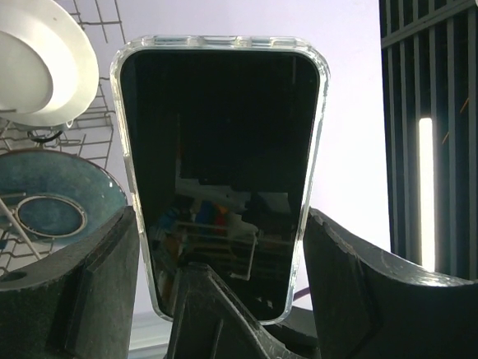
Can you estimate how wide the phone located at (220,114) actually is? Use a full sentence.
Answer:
A gripper closing on the phone located at (220,114) needs an opening of about 78 millimetres.
